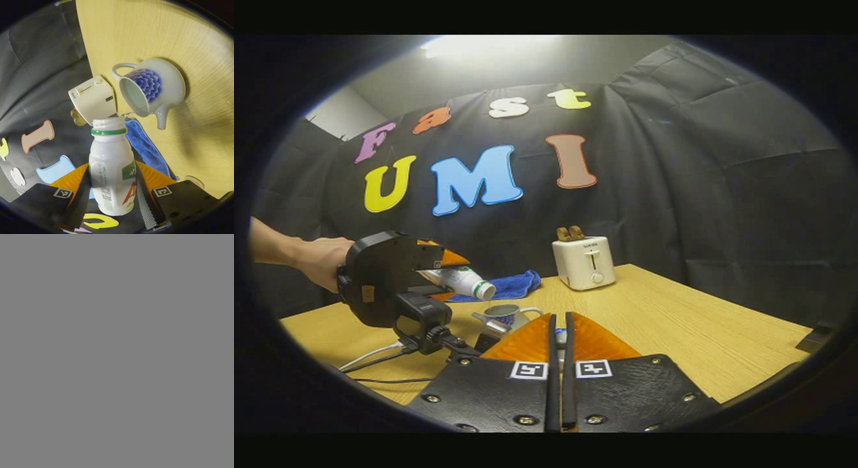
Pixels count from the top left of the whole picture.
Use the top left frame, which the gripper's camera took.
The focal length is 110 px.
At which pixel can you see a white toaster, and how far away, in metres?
(93, 99), 0.351 metres

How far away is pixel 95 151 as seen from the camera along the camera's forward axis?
103 millimetres

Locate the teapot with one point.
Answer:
[153,90]

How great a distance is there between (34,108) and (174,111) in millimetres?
818

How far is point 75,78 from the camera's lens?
2.003ft

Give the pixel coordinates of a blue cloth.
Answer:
[143,144]

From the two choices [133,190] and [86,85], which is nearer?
[133,190]

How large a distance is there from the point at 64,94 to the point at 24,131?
463 millimetres

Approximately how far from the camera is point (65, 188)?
2.56 inches

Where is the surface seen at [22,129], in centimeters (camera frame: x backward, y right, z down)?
(-53.8, -72.4, 10.2)

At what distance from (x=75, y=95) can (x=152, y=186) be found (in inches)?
14.98

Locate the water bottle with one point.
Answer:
(111, 169)

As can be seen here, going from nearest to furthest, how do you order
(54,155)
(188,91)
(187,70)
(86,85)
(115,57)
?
(187,70) → (188,91) → (115,57) → (86,85) → (54,155)

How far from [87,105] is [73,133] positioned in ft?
0.895

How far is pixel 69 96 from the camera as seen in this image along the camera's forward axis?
621 millimetres

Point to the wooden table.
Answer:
(220, 107)

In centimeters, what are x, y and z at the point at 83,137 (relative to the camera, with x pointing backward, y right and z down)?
(-52.1, -18.0, 12.2)

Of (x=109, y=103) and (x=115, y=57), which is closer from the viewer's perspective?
(x=115, y=57)

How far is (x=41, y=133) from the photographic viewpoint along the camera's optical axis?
0.527 metres

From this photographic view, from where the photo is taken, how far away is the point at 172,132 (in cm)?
23.2

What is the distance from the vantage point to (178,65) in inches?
4.64

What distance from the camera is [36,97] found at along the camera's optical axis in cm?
55.1
